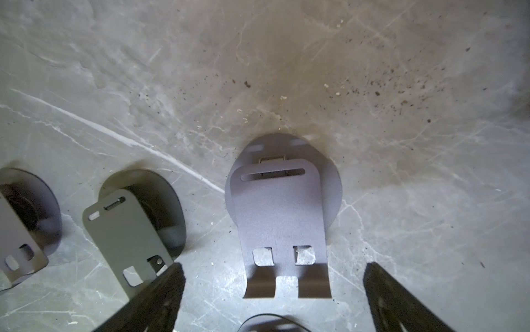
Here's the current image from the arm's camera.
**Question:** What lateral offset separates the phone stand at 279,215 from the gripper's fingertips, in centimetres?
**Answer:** 0.5 to the right

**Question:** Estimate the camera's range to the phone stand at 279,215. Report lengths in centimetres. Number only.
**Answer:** 12.3

